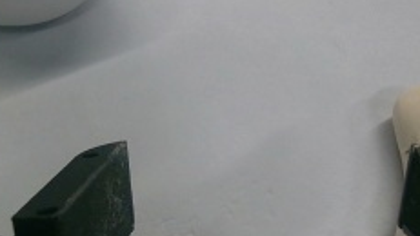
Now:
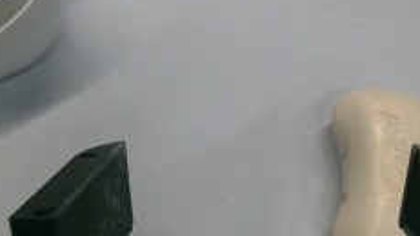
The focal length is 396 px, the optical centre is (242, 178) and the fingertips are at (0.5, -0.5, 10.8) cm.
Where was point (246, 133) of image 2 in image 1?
[296, 121]
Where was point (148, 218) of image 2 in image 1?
[184, 202]
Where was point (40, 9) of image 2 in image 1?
out of view
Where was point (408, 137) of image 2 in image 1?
out of view
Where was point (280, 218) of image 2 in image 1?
[333, 216]
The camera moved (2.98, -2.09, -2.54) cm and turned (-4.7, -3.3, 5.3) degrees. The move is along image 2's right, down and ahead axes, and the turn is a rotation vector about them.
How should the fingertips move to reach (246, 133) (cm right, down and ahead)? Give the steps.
Match in image 1: (296, 121)
Lens distortion: small
Without the rotation = (296, 121) rotated by (4.7, 3.3, -5.3) degrees = (313, 81)
Shift in x = 313 − 246 = 67 px
Pixels from centre = 313 − 242 = 71 px
Depth = (focal length × move right − pixels from centre × move ahead) ÷ shift = (396 × 2.98 − 71 × (-2.54)) ÷ 67 = (1180.08 − (-180.34)) ÷ 67 = 1360.42 ÷ 67 = 20.3 cm
Right of the camera = (x − centre x) × depth ÷ focal length = (246 − 242) × 20.3 ÷ 396 = 0.2 cm
Down from the camera = (y − centre y) × depth ÷ focal length = (133 − 178) × 20.3 ÷ 396 = -2.3 cm
From the fingertips = (right, down, depth) − fingertips = (0.2, -2.3, 20.3) − (0.5, -0.5, 10.8) = (-0.3, -1.8, 9.5) cm
Between the fingers? no
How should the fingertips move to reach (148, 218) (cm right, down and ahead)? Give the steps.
Match in image 1: (184, 202)
Lens distortion: small
Without the rotation = (184, 202) rotated by (4.7, 3.3, -5.3) degrees = (208, 174)
Shift in x = 208 − 148 = 60 px
Pixels from centre = 208 − 242 = -34 px
Depth = (focal length × move right − pixels from centre × move ahead) ÷ shift = (396 × 2.98 − (-34) × (-2.54)) ÷ 60 = (1180.08 − 86.36) ÷ 60 = 1093.72 ÷ 60 = 18.2 cm
Right of the camera = (x − centre x) × depth ÷ focal length = (148 − 242) × 18.2 ÷ 396 = -4.3 cm
Down from the camera = (y − centre y) × depth ÷ focal length = (218 − 178) × 18.2 ÷ 396 = 1.8 cm
From the fingertips = (right, down, depth) − fingertips = (-4.3, 1.8, 18.2) − (0.5, -0.5, 10.8) = (-4.8, 2.3, 7.4) cm
Between the fingers? no
